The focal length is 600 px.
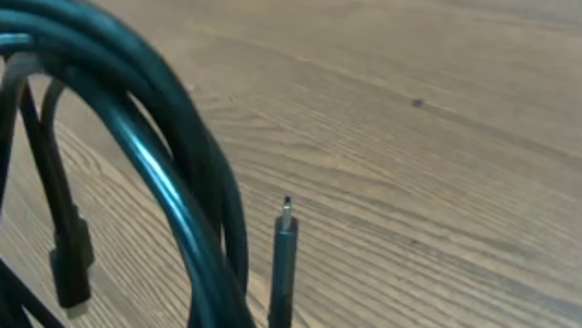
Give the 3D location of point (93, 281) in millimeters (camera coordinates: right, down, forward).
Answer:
(-143, 84, 421)

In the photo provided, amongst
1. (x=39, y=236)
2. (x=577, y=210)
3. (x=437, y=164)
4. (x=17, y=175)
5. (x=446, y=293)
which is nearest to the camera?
(x=446, y=293)

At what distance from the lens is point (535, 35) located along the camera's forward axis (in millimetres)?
553

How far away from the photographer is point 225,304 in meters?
0.10

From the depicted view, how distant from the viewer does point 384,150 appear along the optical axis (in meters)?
0.47

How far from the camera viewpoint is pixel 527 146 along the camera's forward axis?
43.6 centimetres

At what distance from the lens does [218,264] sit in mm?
99

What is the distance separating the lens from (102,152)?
0.56m

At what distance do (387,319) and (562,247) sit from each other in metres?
0.12

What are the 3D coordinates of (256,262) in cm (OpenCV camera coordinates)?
(-2.3, 6.7, 40.1)

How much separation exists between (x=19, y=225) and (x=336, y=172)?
0.27m

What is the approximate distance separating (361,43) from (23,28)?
20.90 inches

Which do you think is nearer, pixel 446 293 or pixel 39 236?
pixel 446 293

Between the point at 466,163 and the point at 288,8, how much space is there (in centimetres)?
35.8

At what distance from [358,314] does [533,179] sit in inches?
6.22

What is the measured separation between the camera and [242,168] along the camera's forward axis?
1.605 feet

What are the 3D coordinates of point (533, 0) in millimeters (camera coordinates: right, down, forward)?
(224, -149, 577)

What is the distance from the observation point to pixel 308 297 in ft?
1.21

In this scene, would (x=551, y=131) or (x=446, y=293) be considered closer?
(x=446, y=293)

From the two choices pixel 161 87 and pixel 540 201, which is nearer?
pixel 161 87

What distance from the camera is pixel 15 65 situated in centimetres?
10.9

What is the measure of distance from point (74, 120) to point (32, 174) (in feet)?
0.28

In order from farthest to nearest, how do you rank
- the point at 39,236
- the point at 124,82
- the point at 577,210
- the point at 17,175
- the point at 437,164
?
the point at 17,175
the point at 39,236
the point at 437,164
the point at 577,210
the point at 124,82
